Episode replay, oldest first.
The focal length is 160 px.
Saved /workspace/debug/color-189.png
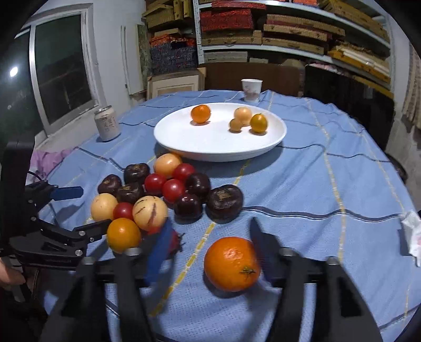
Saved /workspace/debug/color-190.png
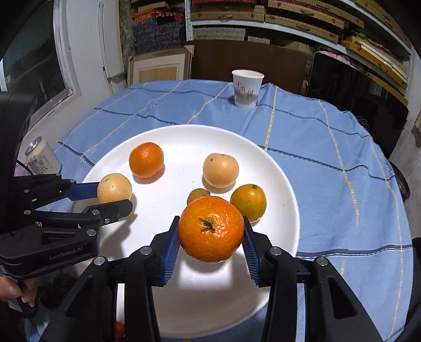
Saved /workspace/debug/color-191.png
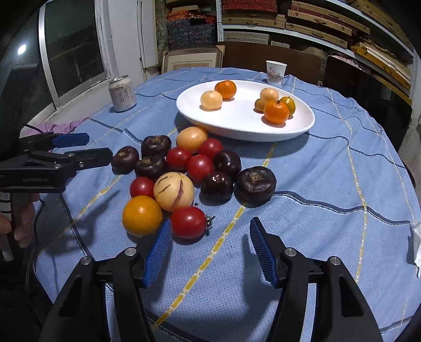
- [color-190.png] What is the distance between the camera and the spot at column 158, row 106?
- 0.361 metres
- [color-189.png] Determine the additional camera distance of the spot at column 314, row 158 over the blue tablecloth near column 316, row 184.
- 0.037 metres
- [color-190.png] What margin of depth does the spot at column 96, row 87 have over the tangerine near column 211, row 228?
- 0.846 metres
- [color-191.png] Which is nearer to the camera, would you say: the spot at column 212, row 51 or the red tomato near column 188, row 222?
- The red tomato near column 188, row 222
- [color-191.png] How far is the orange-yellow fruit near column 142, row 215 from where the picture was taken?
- 0.122 metres
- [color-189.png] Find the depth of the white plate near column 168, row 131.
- 0.318 metres
